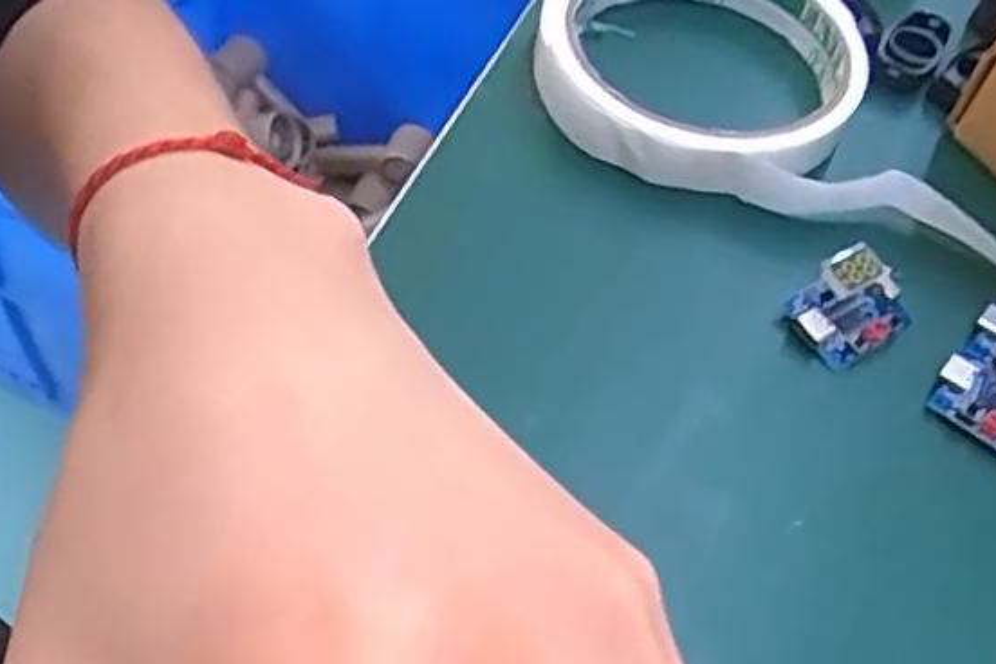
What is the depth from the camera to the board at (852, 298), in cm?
25.2
